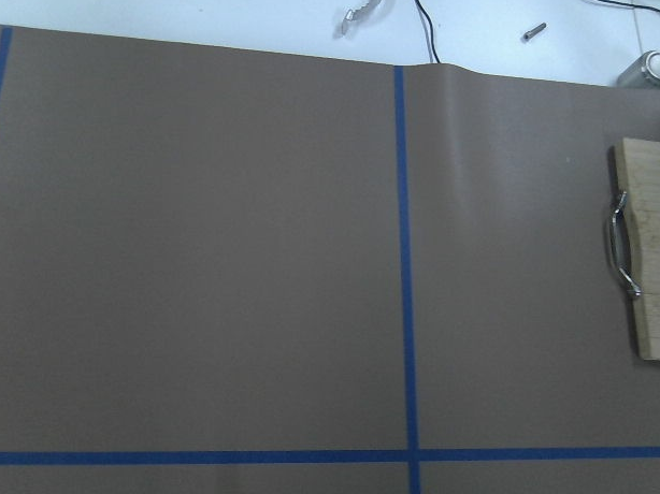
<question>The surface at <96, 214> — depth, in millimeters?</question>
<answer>It's roughly 466 millimeters from the lens.</answer>
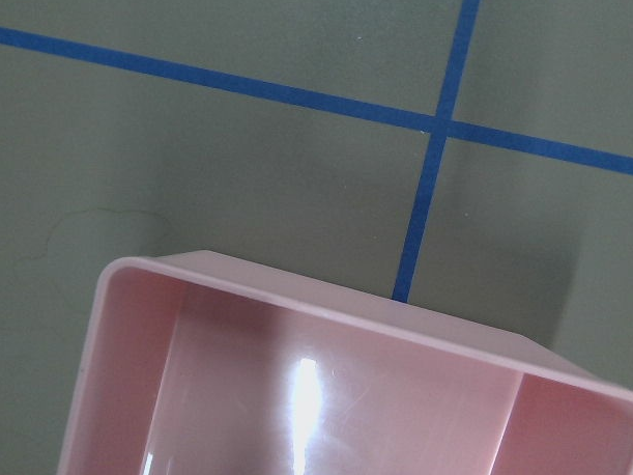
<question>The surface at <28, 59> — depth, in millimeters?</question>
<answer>It's roughly 296 millimeters from the lens.</answer>
